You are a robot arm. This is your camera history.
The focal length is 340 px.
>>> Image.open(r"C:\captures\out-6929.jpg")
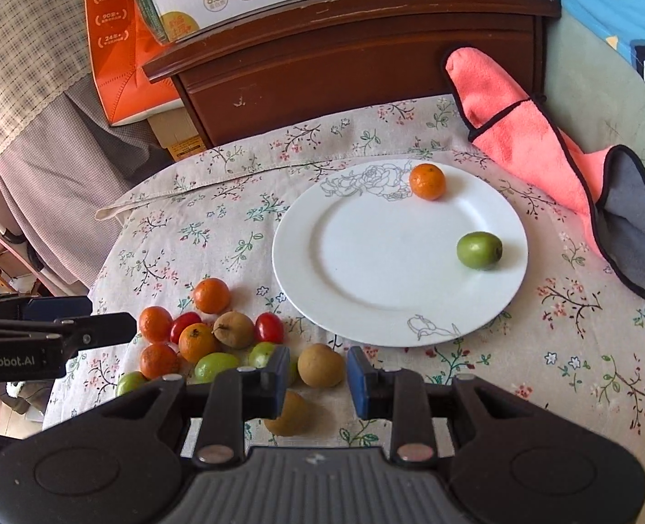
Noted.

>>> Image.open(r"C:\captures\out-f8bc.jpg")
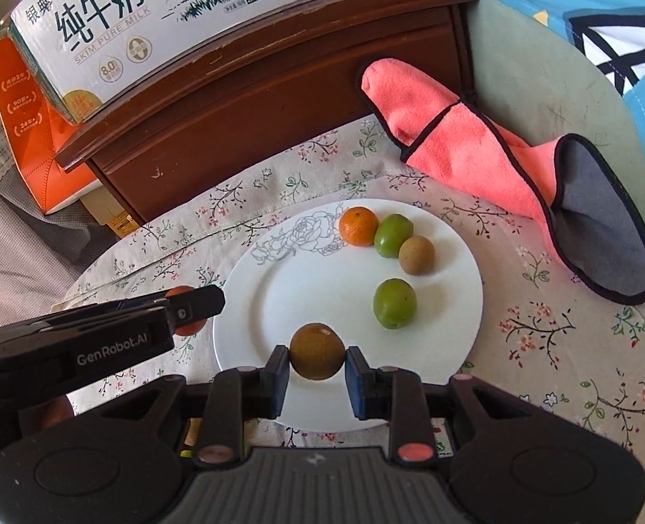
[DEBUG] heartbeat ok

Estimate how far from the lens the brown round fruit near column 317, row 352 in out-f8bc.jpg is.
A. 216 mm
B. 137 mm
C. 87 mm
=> B
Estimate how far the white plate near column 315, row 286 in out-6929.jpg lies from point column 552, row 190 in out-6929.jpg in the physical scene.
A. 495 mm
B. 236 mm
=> B
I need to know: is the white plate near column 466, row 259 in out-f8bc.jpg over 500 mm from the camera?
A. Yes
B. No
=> B
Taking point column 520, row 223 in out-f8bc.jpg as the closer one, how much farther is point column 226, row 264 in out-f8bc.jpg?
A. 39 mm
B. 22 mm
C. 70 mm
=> C
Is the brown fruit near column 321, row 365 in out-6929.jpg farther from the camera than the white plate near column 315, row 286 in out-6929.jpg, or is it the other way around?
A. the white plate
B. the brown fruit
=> A
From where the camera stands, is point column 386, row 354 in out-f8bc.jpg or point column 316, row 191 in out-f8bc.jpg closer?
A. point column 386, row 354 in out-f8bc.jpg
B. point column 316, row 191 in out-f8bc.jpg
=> A
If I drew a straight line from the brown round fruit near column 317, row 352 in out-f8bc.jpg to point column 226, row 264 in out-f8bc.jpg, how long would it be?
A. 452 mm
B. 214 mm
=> B
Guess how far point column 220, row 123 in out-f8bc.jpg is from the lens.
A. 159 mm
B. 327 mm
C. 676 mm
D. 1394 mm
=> B
